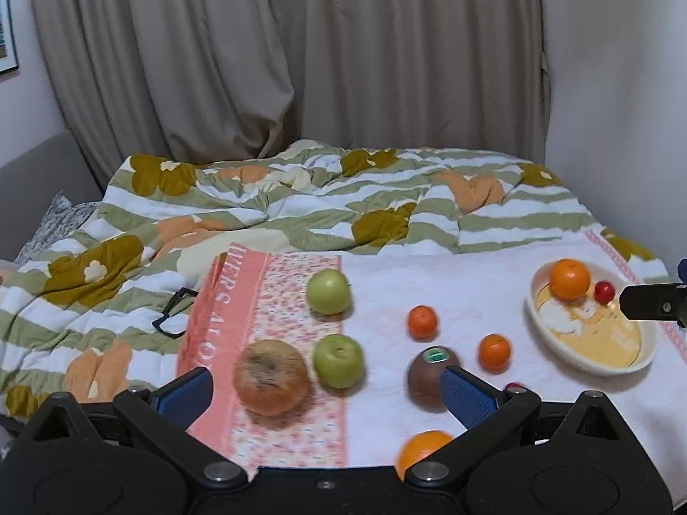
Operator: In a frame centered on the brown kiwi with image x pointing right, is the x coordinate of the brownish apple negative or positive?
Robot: negative
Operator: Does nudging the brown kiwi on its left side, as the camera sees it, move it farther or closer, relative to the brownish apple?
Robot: farther
